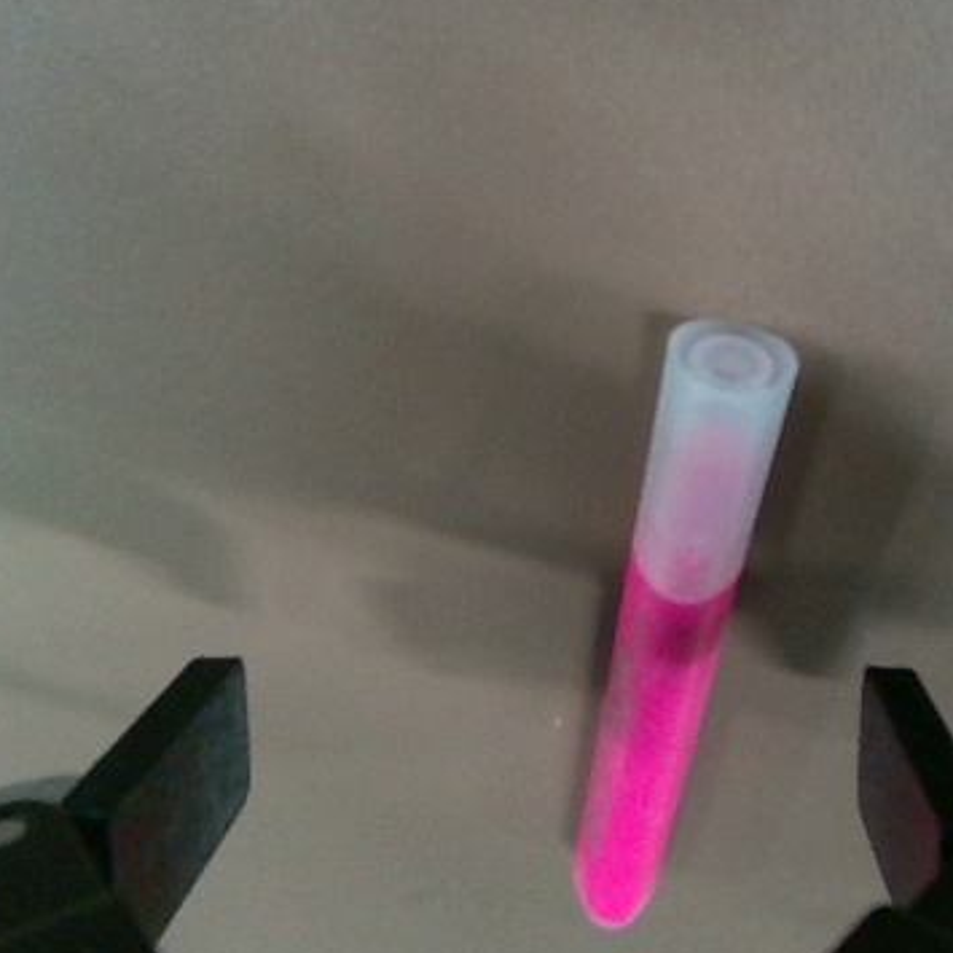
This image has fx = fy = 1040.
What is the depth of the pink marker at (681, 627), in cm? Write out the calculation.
True span ≈ 1.5 cm
Edges: (619, 616), (724, 635)
Span in pixels = √((724 - 619)² + (635 - 616)²) = 107 px
Distance = focal length · true span / span in pixels = 1040 · 1.5 / 107 = 14.6 cm
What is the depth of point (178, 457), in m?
0.157
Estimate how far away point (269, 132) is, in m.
0.121
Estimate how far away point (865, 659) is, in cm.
15.9
